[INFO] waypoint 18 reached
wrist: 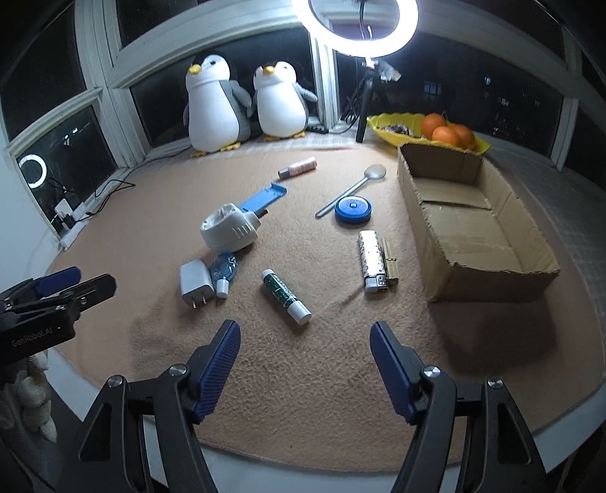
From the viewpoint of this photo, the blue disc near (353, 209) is two hundred ninety-six millimetres away.
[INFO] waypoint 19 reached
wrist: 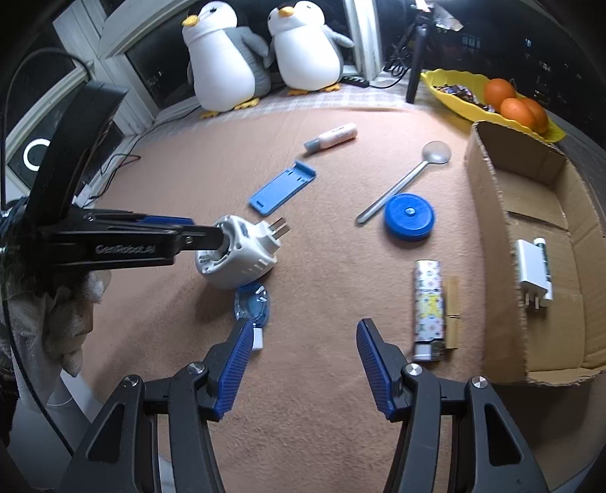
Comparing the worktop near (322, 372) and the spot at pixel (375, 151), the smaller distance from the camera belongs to the worktop near (322, 372).
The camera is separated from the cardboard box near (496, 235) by one hundred thirty-six millimetres.
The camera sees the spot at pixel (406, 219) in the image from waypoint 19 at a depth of one hundred ninety-two millimetres.
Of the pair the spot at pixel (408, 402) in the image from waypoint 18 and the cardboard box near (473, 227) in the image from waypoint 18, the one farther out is the cardboard box near (473, 227) in the image from waypoint 18.
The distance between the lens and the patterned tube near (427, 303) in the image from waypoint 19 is one hundred fifty-nine millimetres.
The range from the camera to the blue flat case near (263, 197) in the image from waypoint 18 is three hundred fifty-two millimetres.
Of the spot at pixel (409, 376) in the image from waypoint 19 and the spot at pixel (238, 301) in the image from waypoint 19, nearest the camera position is the spot at pixel (409, 376) in the image from waypoint 19.
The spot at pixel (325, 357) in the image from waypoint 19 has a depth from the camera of one hundred seventy millimetres.
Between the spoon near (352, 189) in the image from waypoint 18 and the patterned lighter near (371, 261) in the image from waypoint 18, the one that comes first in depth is the patterned lighter.
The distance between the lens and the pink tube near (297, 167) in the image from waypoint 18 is three hundred eighty-three millimetres.
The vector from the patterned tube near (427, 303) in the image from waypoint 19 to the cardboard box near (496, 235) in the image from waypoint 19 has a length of eighty-one millimetres.
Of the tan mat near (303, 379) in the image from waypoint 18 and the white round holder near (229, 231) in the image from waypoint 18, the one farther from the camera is the white round holder.
